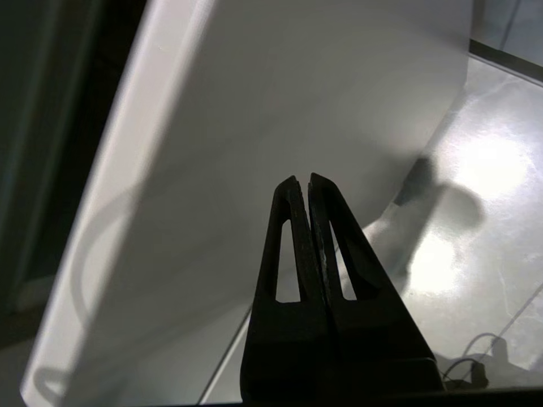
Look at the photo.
Estimate the camera's range to point (534, 339). Measure in cm. Digits only. Answer: 73.0
Compute the norm of the vector from point (533, 233) to point (509, 138). Measure in cm. Digits only. Answer: 19.3
what depth is point (509, 138) at
Measure in cm. Digits only. Answer: 71.7
Can you measure point (451, 172) to point (524, 362)? Measure in cm. Digits only. Answer: 42.1
What's the range from the camera to point (524, 362)? Measure in cm. Digits only. Answer: 74.3
